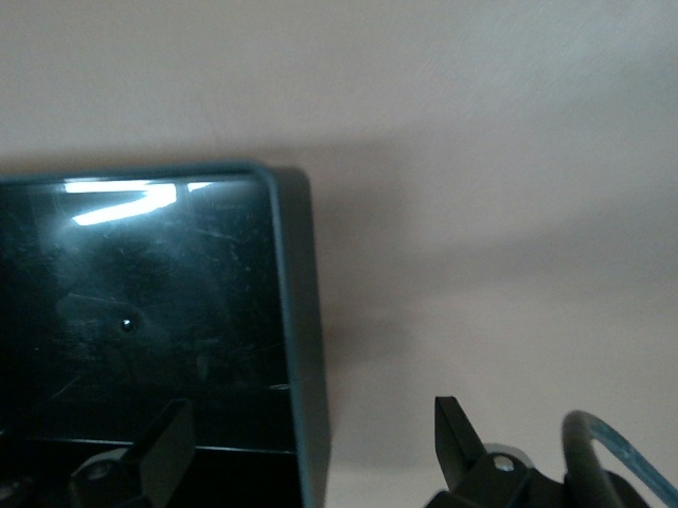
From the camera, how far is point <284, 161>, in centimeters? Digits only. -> 26.5
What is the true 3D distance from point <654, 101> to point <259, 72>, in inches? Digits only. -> 9.0
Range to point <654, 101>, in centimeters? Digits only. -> 22.4
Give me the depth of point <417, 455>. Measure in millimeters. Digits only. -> 311
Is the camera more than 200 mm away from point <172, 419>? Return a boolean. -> False
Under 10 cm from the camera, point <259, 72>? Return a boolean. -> False
